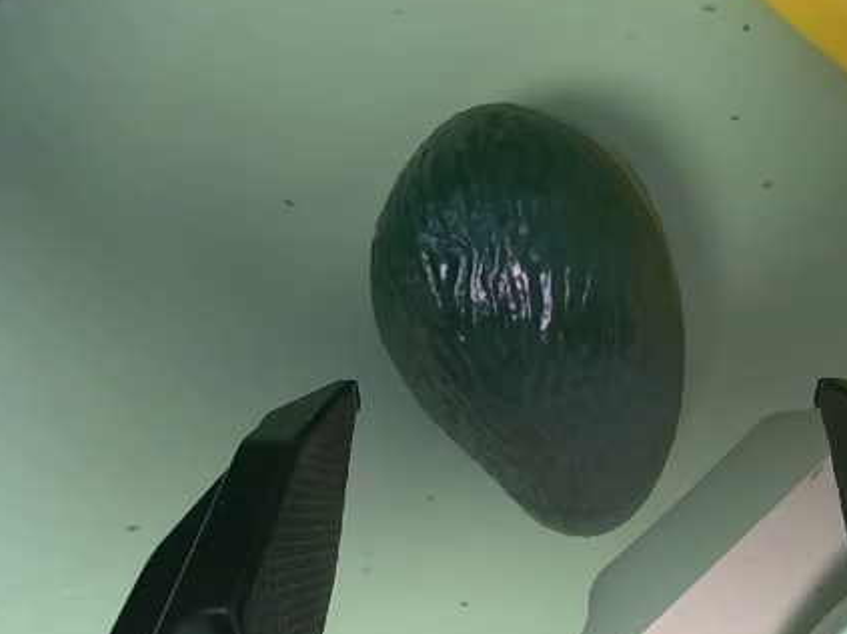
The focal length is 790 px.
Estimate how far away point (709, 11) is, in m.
0.175
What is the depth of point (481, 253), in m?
0.137
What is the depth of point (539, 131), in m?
0.142
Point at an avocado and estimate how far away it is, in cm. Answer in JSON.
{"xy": [529, 341], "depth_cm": 14.1}
